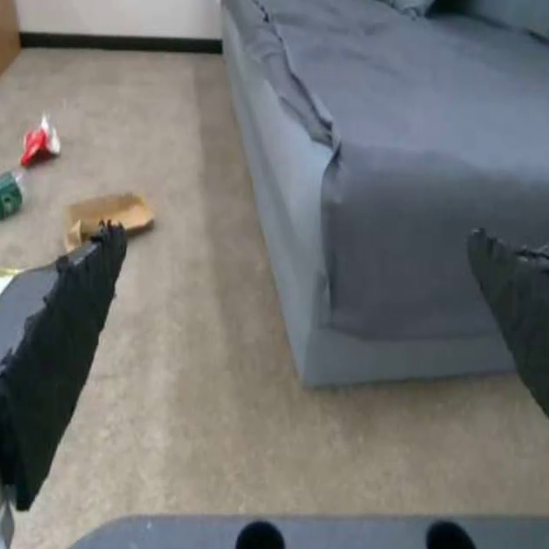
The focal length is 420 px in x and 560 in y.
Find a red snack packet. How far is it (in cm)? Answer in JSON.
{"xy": [43, 145], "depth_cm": 106.6}
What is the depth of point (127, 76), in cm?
158.9
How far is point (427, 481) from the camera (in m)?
0.582
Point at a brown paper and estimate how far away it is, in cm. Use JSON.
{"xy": [126, 208], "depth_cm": 88.9}
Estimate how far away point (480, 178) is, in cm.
50.0
